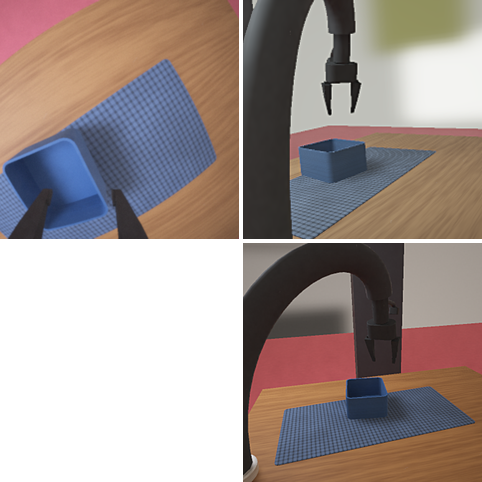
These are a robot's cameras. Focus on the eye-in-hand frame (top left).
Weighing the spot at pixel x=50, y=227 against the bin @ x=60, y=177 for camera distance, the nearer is the spot at pixel x=50, y=227.
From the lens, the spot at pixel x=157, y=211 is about 13.5 inches away.
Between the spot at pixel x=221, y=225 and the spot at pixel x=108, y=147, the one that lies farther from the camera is the spot at pixel x=221, y=225.
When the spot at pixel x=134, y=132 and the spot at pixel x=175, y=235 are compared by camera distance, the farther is the spot at pixel x=175, y=235.
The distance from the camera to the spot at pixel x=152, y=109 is 12.0 inches.
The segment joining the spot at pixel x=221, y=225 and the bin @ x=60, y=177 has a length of 19.9 inches.
